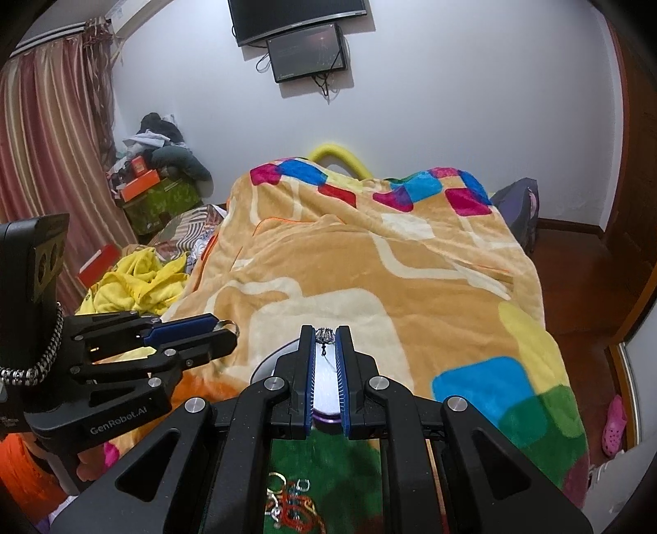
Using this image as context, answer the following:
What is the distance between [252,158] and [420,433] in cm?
167.6

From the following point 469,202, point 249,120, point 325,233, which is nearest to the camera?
point 325,233

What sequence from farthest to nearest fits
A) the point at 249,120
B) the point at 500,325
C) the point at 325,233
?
1. the point at 249,120
2. the point at 325,233
3. the point at 500,325

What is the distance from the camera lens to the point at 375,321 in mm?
275

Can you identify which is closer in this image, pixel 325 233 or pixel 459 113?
pixel 325 233

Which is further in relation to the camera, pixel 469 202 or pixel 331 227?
pixel 469 202

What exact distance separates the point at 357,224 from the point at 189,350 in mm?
460

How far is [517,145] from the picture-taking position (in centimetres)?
96.9

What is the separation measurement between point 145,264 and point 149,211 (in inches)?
39.81

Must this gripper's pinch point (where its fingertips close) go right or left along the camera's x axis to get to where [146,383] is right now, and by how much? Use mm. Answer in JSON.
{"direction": "left", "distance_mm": 83}

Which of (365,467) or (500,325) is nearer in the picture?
(365,467)

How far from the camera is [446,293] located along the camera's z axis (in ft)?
0.917

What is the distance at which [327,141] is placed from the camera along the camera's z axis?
4.286ft

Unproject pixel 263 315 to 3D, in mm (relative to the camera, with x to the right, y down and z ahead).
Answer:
(-71, 55, 309)

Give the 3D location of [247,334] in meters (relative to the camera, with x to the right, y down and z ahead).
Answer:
(-0.086, 0.075, 0.286)

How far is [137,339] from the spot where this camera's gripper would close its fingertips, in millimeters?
129

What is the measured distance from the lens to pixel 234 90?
118.3 cm

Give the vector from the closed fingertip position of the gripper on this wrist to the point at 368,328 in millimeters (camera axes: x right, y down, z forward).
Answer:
(51, 25, 140)

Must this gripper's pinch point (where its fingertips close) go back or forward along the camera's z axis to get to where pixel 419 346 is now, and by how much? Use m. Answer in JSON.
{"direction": "forward", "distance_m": 0.106}

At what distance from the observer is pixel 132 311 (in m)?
0.158

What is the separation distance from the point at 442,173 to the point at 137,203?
67.44 inches

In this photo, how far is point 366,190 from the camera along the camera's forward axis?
2.405 feet

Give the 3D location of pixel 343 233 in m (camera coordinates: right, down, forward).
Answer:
(0.034, -0.056, 0.375)

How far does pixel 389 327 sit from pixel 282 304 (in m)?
0.137

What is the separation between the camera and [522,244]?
1.005m

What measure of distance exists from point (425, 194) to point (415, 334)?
0.503 m

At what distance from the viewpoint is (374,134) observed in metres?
1.216
